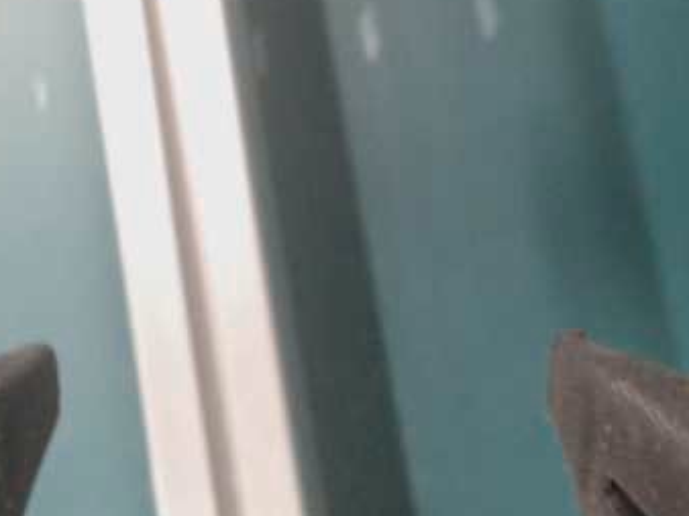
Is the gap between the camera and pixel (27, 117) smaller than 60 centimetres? Yes.
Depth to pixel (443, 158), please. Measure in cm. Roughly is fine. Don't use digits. Thirty-three centimetres.
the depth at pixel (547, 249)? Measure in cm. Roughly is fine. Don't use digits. Thirty-three centimetres.
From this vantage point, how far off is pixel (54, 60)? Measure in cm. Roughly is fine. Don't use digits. Thirty-five centimetres.
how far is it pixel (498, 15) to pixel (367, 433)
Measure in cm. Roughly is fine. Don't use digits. Eleven centimetres.
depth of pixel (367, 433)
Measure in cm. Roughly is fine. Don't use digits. Thirty-two centimetres.
